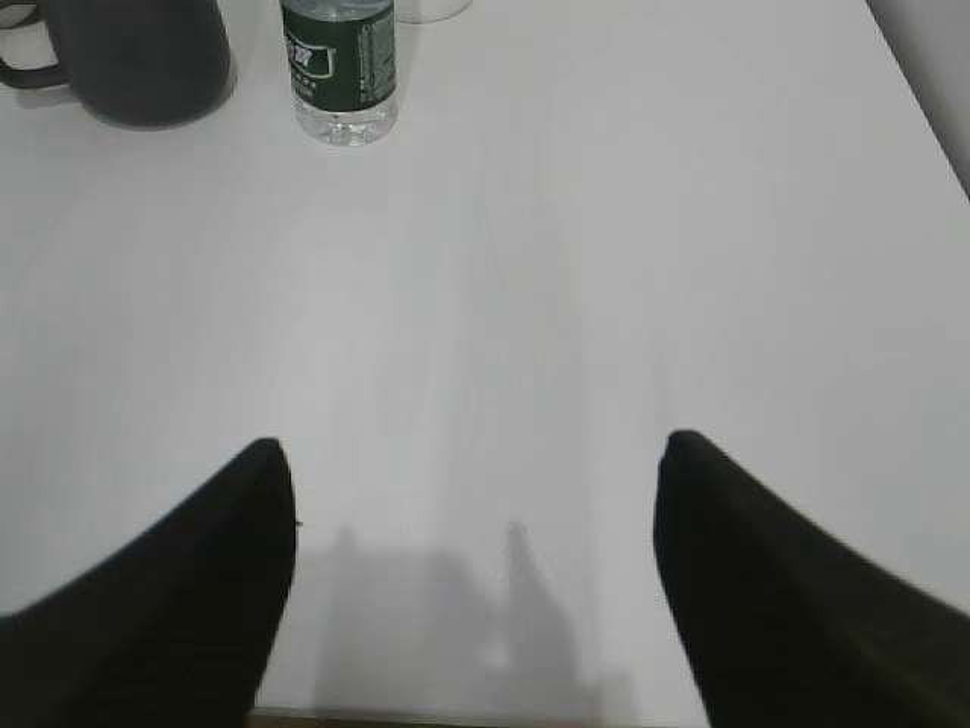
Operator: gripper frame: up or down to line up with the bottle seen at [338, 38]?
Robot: up
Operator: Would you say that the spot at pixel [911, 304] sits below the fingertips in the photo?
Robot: no
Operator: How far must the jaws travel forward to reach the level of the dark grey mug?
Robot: 11.9 inches
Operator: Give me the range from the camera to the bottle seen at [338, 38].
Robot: 14.1 inches
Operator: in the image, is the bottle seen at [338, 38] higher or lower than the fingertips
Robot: higher
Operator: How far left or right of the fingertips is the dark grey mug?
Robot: left 6.4 inches
